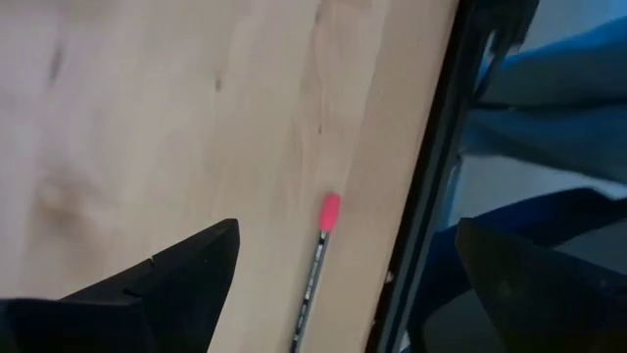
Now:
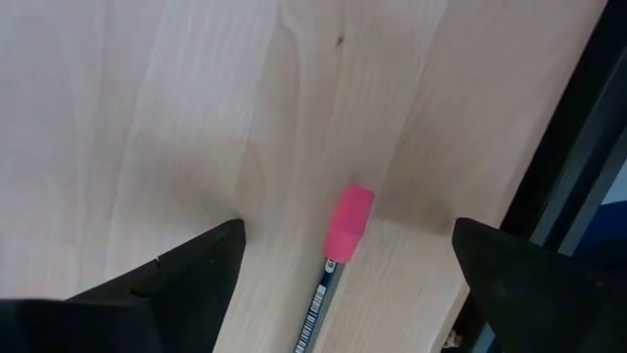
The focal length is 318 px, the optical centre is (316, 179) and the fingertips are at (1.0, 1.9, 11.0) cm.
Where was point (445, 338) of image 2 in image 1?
[384, 276]
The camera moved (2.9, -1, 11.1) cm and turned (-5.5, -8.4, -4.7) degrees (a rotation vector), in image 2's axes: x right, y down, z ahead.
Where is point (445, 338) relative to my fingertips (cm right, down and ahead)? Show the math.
In image 1: (384, 276)
Lens distortion: small
Corrected for the turn = (384, 276) rotated by (5.5, 8.4, 4.7) degrees = (425, 254)
Parallax in y = 254 - 338 = -84 px
Pixels from centre = 254 - 179 = 75 px
Depth = (focal length · move down - pixels from centre · move ahead) / parallax = (318 · (-1) - 75 · 11.1) / (-84) = (-318 - 832.5) / (-84) = -1150.5 / (-84) = 13.7 cm
Right of the camera = (x - centre x) · depth / focal length = (445 - 316) · 13.7 / 318 = 5.6 cm
Down from the camera = (y - centre y) · depth / focal length = (338 - 179) · 13.7 / 318 = 6.8 cm
Offset = (right, down, depth) - fingertips = (5.6, 6.8, 13.7) - (1.0, 1.9, 11.0) = (4.6, 4.9, 2.7) cm
Between the fingers? no
